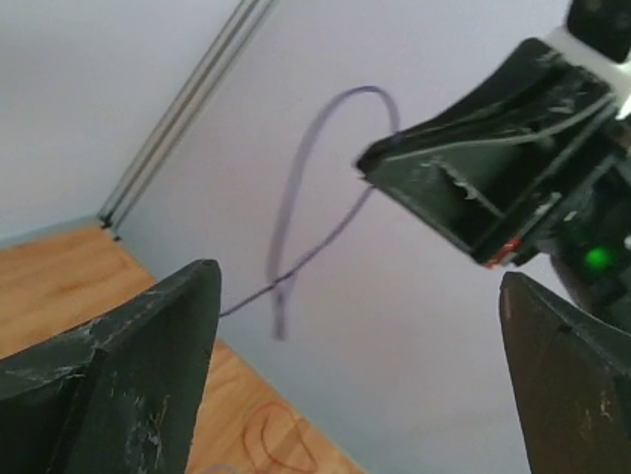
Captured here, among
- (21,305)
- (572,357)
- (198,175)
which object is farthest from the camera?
(198,175)

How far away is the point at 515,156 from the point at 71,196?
783mm

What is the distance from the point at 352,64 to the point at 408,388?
0.512 meters

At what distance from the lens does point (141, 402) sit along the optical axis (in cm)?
10.2

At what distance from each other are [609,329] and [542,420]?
2.4cm

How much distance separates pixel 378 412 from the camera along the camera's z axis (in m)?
0.966

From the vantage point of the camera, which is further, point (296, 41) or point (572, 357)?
point (296, 41)

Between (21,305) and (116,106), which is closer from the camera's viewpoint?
(21,305)

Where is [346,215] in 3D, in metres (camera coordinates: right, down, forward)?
(0.049, -0.035, 0.915)

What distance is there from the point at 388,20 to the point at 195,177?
40.0 cm

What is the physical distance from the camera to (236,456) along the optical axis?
30.56 inches

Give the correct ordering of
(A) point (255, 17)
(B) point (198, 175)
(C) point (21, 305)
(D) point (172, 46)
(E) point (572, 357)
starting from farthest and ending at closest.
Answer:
(B) point (198, 175) > (A) point (255, 17) > (D) point (172, 46) > (C) point (21, 305) > (E) point (572, 357)

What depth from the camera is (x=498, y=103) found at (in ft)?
0.852

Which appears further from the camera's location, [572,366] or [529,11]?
[529,11]

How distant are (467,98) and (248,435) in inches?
26.24

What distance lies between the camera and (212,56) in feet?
2.986

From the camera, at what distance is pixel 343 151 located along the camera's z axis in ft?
2.938

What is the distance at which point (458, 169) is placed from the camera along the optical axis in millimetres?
250

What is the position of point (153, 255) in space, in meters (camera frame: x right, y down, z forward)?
(-0.277, 0.031, 1.037)

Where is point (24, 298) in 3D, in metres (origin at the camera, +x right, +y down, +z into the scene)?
(-0.360, 0.075, 0.763)

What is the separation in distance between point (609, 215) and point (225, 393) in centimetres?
63.8

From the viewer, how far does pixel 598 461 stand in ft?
0.278

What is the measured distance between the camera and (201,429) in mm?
776
